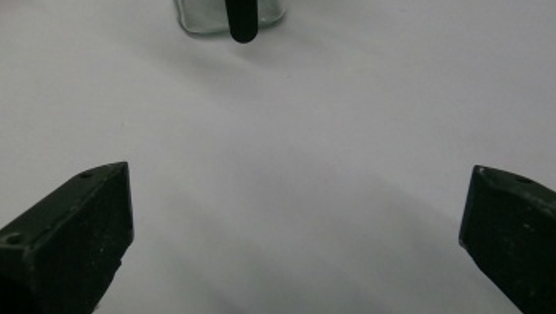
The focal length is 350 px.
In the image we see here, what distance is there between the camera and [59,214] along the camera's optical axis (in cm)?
6.4

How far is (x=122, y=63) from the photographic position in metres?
0.210

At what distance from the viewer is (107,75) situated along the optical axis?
204mm

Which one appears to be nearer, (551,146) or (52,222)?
(52,222)

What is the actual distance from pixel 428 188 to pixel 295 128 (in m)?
0.067

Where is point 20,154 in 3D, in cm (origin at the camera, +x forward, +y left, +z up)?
(16.7, 12.7, 0.1)

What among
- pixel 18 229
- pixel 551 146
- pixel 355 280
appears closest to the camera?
pixel 18 229

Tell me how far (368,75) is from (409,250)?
10.5 cm

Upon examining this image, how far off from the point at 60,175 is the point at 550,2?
0.325m

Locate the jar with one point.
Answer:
(200, 0)

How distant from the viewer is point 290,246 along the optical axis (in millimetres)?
139

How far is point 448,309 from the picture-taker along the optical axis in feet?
0.409

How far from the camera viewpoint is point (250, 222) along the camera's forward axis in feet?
0.477

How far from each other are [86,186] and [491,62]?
8.74 inches

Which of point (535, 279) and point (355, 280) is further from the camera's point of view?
point (355, 280)

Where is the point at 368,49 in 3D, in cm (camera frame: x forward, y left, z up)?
(21.8, -5.6, 6.7)

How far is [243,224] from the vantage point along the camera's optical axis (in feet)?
0.476

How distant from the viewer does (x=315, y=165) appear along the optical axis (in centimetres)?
16.3
